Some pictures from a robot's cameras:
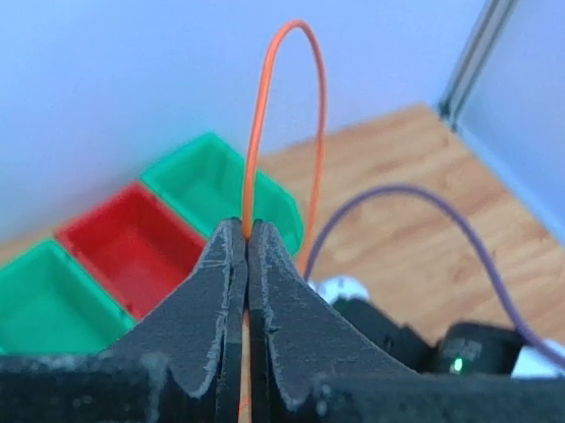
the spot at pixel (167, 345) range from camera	3.2 inches
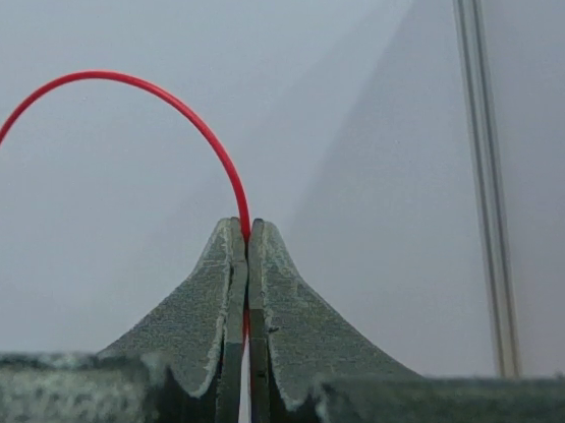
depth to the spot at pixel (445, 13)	39.6 inches
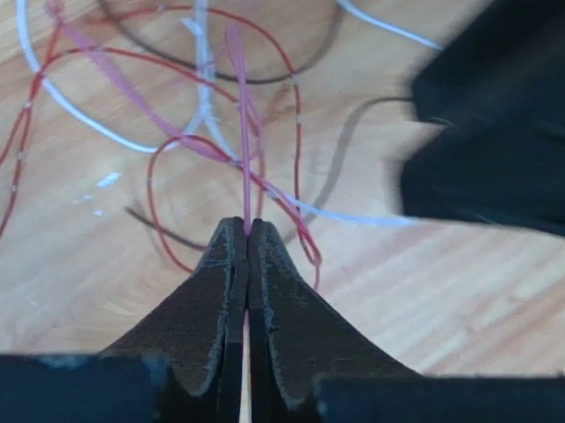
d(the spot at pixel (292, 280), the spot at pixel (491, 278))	8.6 inches
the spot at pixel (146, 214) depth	10.4 inches
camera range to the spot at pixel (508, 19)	5.8 inches
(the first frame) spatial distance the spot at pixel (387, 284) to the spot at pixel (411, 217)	4.7 inches
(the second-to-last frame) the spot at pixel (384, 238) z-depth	38.2 inches
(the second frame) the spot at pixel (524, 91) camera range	38.1 inches
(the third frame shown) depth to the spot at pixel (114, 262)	10.4 inches
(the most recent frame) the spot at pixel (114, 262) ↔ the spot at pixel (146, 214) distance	0.9 inches
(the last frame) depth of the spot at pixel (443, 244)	11.6 inches
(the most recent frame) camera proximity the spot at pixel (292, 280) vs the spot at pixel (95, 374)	the spot at pixel (95, 374)
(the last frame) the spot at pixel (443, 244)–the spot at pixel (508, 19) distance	6.3 inches
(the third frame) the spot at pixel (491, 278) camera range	11.9 inches
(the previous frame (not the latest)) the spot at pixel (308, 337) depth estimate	3.3 inches
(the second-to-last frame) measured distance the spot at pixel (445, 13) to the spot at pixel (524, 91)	6.6 inches
